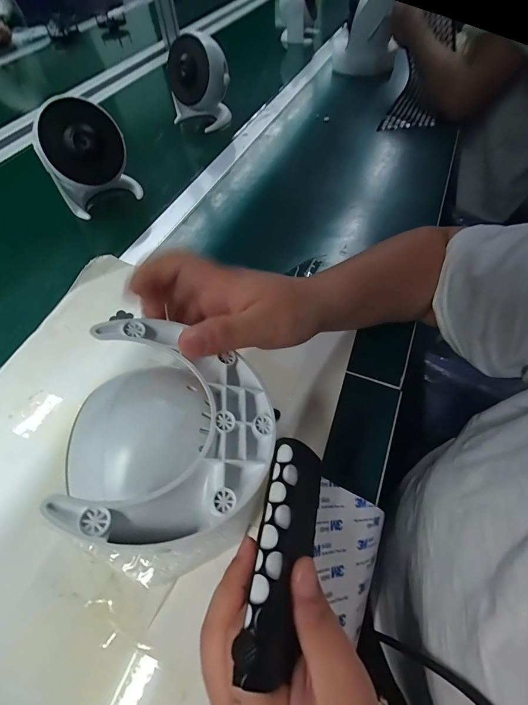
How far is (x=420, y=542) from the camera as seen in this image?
262 mm

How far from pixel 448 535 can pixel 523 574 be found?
0.177ft

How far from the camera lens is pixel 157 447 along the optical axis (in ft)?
0.585

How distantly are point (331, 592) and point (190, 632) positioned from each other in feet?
0.324

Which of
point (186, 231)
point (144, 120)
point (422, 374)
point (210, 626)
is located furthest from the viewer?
point (144, 120)

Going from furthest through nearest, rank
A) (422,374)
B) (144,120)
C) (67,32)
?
(67,32) > (144,120) > (422,374)

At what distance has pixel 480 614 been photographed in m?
0.195

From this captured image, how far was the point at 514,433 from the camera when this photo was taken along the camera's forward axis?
218mm

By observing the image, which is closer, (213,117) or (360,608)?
(360,608)

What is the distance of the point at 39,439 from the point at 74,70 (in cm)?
163.0

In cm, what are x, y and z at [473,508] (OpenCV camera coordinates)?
(14.3, 10.7, 22.4)

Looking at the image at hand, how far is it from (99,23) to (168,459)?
1.650m

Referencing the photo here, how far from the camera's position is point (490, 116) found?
0.627 metres

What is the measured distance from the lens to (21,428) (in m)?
0.312

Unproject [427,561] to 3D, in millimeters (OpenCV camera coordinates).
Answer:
(123, 157, 246)

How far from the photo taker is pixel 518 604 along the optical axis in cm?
18.0

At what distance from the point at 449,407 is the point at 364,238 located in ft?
1.103

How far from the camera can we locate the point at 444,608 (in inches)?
8.61

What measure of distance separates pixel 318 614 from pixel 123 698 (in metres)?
0.159

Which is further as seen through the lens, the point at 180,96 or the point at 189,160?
the point at 189,160

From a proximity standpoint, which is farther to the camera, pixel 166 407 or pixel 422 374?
pixel 422 374

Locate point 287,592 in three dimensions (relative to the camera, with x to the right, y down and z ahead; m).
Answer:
(0.011, 0.109, 0.148)

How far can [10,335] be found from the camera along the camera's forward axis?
15.66 inches
